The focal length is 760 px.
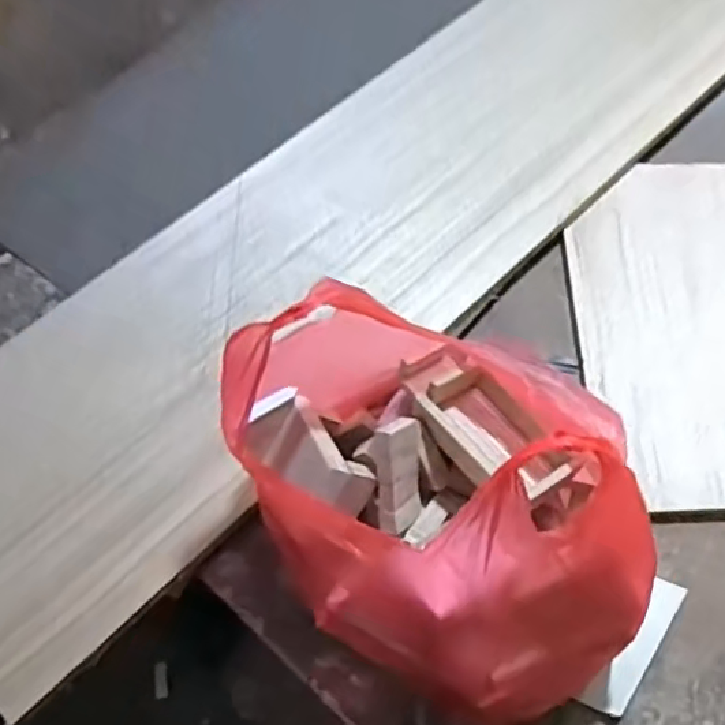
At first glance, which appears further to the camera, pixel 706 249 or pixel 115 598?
pixel 706 249

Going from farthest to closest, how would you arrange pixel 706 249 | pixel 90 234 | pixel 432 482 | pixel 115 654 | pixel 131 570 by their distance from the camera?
1. pixel 115 654
2. pixel 90 234
3. pixel 706 249
4. pixel 131 570
5. pixel 432 482

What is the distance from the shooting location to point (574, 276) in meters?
0.85

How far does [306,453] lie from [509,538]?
7.68 inches

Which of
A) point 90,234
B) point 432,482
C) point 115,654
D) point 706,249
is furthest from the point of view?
point 115,654

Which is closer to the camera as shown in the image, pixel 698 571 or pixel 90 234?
pixel 698 571

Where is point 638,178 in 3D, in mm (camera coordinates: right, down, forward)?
(329, -215, 906)

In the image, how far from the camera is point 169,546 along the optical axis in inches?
27.35

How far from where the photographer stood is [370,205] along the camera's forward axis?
91.4cm

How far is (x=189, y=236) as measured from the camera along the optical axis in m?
0.91

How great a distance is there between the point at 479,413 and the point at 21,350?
486 millimetres

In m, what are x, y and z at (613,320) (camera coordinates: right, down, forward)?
(0.274, -0.044, 0.812)

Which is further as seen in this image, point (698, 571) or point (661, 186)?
point (661, 186)

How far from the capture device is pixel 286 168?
96.3 centimetres

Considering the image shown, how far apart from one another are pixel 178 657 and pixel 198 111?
3.104 ft

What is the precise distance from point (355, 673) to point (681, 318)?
1.658 ft

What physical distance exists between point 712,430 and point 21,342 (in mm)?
717

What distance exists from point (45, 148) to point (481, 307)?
1.855 ft

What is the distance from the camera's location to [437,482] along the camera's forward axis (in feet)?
2.04

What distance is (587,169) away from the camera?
0.91m

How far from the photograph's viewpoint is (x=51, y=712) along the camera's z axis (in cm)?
134.8

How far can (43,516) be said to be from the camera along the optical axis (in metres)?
0.72

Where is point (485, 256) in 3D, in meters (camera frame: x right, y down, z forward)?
(0.139, -0.115, 0.856)
